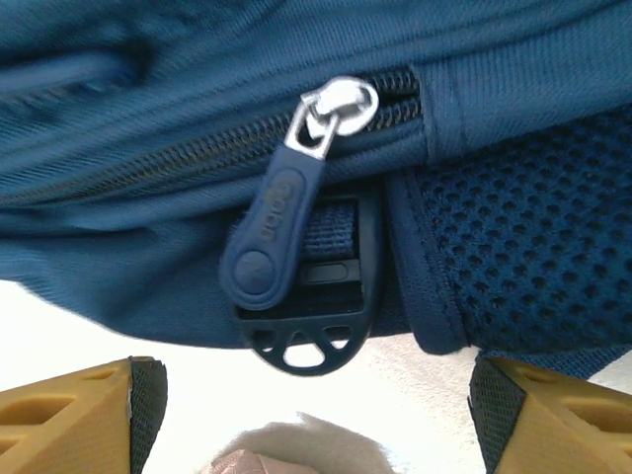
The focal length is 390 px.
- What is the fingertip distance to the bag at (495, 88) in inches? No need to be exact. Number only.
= 3
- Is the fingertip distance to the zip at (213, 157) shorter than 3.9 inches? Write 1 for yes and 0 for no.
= 1
